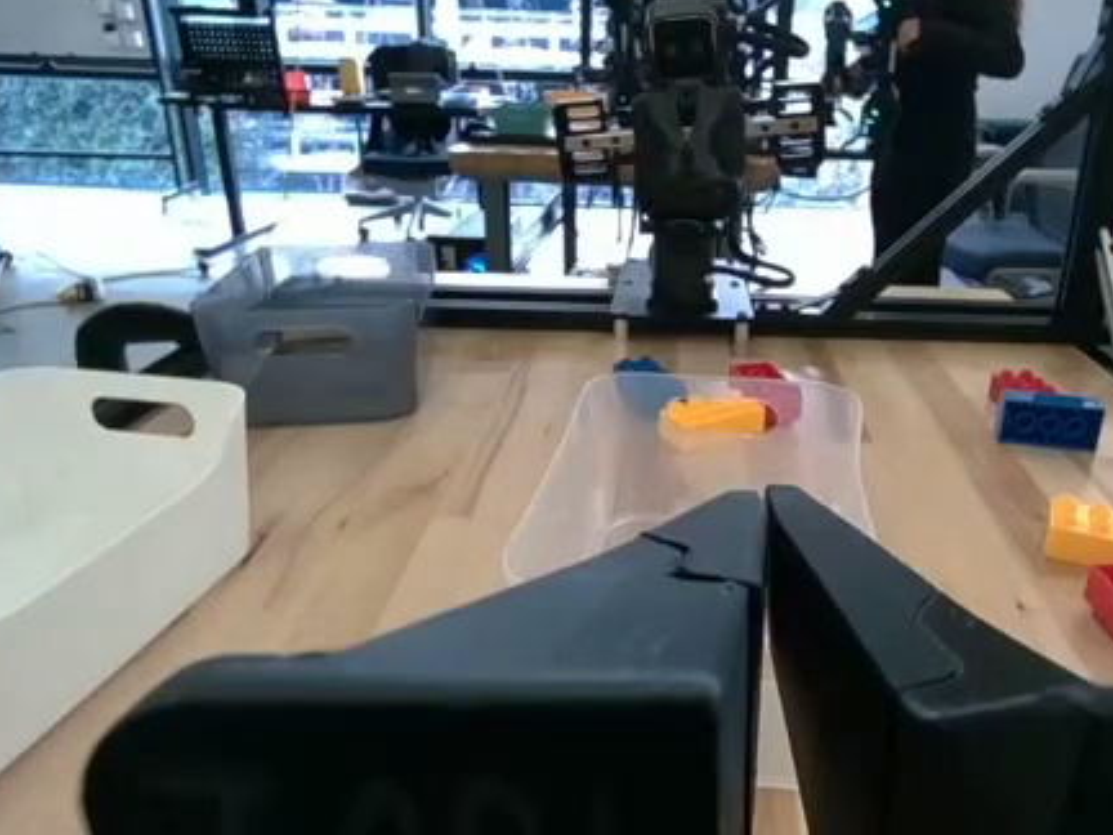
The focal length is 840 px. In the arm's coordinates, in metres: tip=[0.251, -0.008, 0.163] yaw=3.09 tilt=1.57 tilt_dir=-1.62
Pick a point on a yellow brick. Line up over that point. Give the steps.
Yellow brick: at (1096, 537)
Going straight down, the gripper lands: below the picture
Error right in the picture ≈ 0.211 m
Error up in the picture ≈ 0.281 m
Picture right, in the arm's axes = (cos(yaw), sin(yaw)) = (cos(3.09), sin(3.09)) = (-0.999, 0.052)
Picture up, in the arm's axes = (-sin(yaw), cos(yaw)) = (-0.052, -0.999)
Move = error right × picture right + error up × picture up = 0.211 × (-0.999, 0.052) + 0.281 × (-0.052, -0.999) = (-0.225, -0.270) m
Goal = tip + move = (0.251, -0.008) + (-0.225, -0.270) = (0.026, -0.278) m
Length of the move = √((-0.225)² + (-0.270)²) = 0.351 m
Lined up before the move (within 0.02 m)? 0.351 ≥ 0.02, so no
